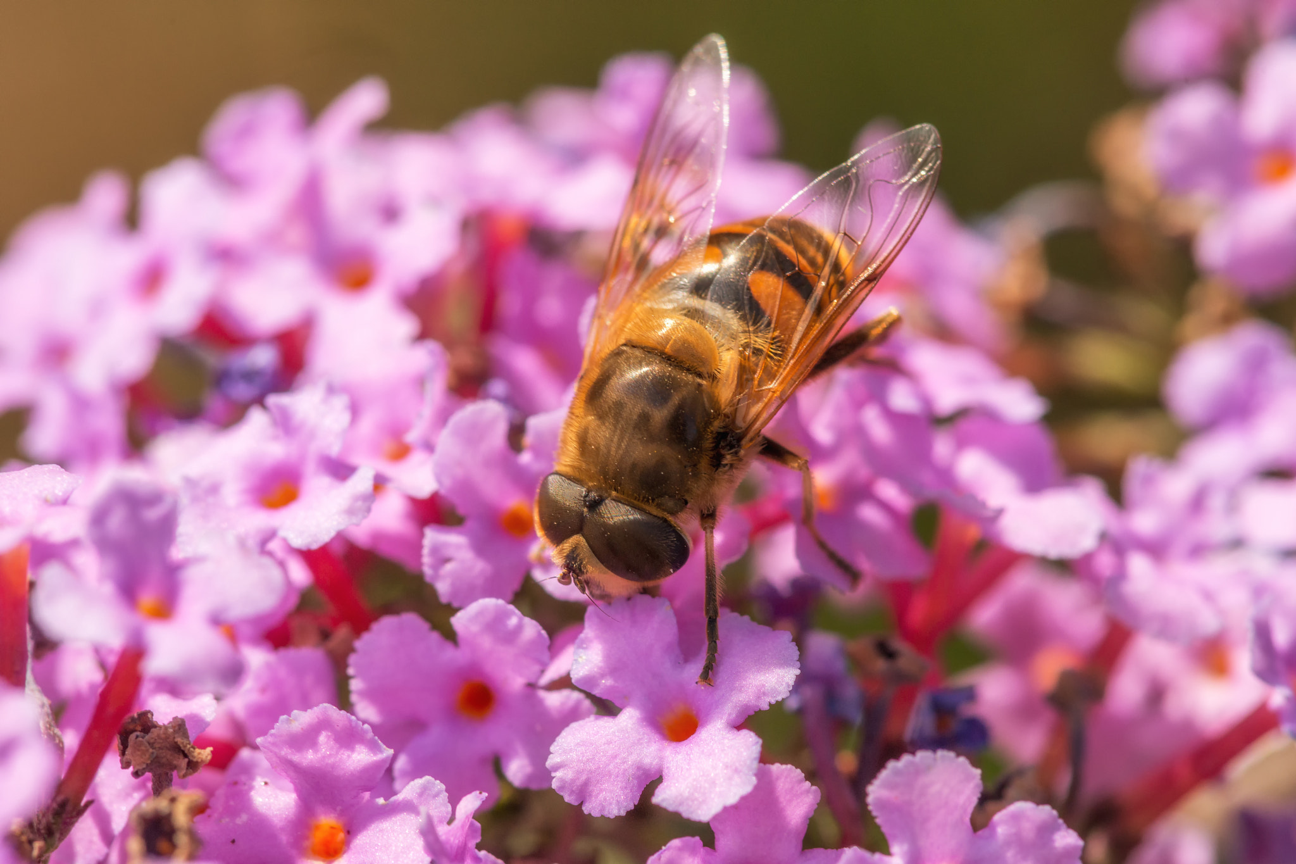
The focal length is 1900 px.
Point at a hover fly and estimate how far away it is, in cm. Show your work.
Pixel: (712, 341)
Edges: (592, 595), (909, 128)
Size in the image = √((909 − 592)² + (595 − 128)²) = 564 px
Actual size ≈ 1.3 cm
Distance from the camera = focal length × actual size / size in the image = 1900 × 1.3 / 564 = 4.4 cm
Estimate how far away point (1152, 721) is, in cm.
5.4
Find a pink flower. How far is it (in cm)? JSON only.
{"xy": [666, 711], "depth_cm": 4.2}
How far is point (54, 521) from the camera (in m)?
0.043
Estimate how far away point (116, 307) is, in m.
0.057
